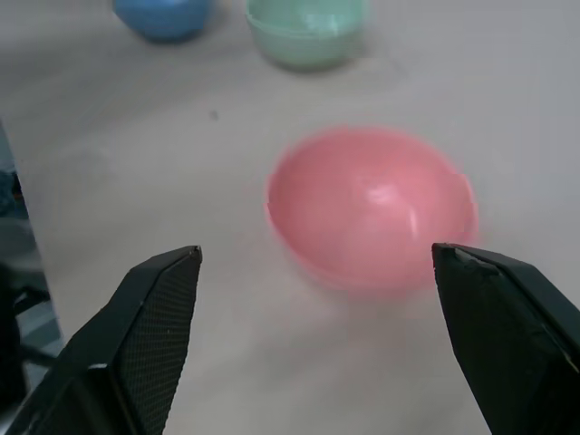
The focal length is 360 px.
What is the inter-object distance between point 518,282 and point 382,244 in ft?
0.645

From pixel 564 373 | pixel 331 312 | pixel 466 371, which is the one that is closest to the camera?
pixel 564 373

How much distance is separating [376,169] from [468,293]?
8.54 inches

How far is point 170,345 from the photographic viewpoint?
77mm

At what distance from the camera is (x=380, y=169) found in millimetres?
288

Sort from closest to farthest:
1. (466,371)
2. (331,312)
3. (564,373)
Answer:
(564,373) → (466,371) → (331,312)

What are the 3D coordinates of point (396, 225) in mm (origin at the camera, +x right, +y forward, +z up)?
(86, 272, -6)

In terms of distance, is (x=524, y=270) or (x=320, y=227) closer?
(x=524, y=270)

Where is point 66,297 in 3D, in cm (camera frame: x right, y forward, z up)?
(-15.3, 24.9, -5.6)

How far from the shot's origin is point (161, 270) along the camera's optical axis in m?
0.077

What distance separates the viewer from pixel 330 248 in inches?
10.26

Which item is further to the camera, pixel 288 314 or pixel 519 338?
pixel 288 314

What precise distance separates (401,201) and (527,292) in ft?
0.721

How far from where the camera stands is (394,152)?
27.9cm

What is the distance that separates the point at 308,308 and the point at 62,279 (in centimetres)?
18.1

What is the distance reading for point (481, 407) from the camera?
7.5cm

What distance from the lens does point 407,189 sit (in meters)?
0.279

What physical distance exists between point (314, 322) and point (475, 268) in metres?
0.164

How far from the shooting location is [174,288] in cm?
8.1

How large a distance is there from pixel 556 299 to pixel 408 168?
225 mm

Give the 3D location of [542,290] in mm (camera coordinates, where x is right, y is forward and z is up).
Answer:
(49, 67, -14)

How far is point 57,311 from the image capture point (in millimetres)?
242
